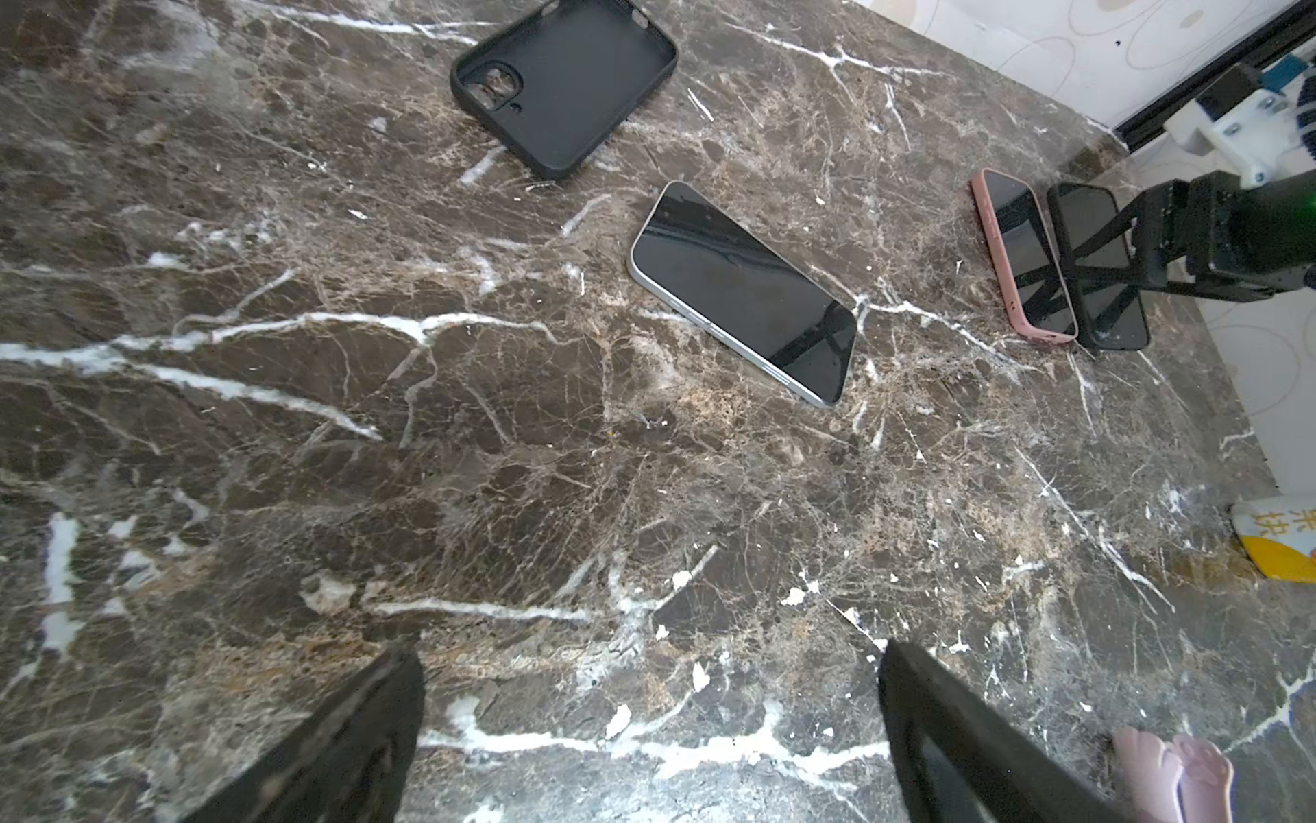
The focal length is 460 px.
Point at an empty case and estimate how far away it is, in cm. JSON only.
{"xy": [569, 77], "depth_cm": 27.3}
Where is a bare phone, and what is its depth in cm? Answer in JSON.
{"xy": [744, 292], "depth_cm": 26.8}
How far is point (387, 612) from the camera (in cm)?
16.9
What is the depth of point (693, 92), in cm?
31.4
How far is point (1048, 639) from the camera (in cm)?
28.6
